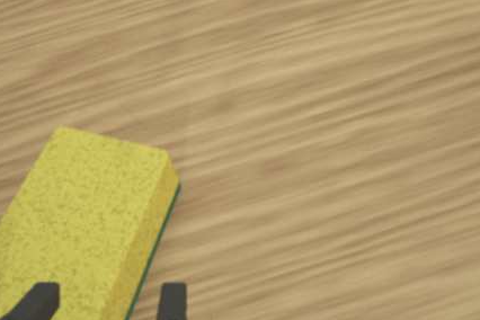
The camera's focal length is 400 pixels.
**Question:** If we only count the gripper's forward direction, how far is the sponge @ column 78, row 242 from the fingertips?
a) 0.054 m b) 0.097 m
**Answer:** a

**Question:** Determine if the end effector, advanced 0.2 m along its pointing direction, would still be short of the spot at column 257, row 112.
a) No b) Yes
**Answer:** a

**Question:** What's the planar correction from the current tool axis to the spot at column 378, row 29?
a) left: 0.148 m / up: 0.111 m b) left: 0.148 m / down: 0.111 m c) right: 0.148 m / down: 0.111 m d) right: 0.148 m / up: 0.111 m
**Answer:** d

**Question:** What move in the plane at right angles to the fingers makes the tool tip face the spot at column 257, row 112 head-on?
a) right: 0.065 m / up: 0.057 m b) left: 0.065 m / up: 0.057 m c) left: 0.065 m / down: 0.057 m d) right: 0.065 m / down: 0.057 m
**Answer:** a

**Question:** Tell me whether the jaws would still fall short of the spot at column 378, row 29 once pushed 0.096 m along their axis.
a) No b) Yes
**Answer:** b

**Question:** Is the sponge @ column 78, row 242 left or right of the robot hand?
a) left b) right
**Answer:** a

